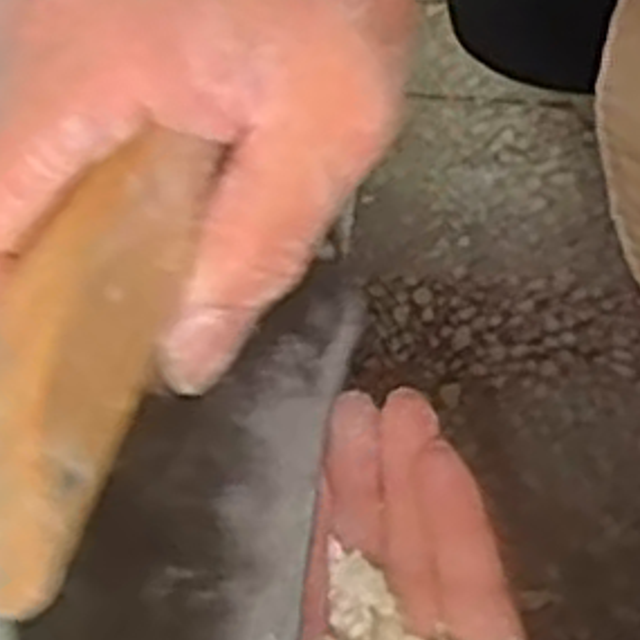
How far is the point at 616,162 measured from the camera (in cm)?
40.0

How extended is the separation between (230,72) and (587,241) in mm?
513

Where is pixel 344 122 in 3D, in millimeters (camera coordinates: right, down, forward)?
(5, -38, 246)

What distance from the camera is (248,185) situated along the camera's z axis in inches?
9.70

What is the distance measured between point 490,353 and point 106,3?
0.489 metres

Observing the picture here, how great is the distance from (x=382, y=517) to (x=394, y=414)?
0.099 feet

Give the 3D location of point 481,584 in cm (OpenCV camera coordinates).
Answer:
(4.3, 7.0, 33.9)

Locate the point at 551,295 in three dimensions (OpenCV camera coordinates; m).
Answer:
(0.128, -0.014, 0.705)

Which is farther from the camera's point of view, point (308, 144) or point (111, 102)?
point (308, 144)

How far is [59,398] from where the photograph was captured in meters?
0.208

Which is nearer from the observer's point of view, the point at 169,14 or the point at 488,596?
the point at 169,14

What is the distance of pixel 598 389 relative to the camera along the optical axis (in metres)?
0.672

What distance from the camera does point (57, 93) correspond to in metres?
0.219

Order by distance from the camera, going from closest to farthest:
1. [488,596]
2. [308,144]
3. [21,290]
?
[21,290]
[308,144]
[488,596]

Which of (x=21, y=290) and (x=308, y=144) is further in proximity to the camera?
(x=308, y=144)

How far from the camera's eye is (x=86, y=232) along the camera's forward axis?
0.222 metres

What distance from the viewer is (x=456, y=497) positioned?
33.6cm

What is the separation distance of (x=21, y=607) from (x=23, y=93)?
0.087 m

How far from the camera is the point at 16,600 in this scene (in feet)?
0.674

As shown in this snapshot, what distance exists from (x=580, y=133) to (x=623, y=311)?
0.122 meters

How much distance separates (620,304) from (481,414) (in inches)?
4.09

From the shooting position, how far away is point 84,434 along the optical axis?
21.3 centimetres

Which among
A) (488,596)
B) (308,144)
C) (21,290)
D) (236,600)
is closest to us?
(21,290)
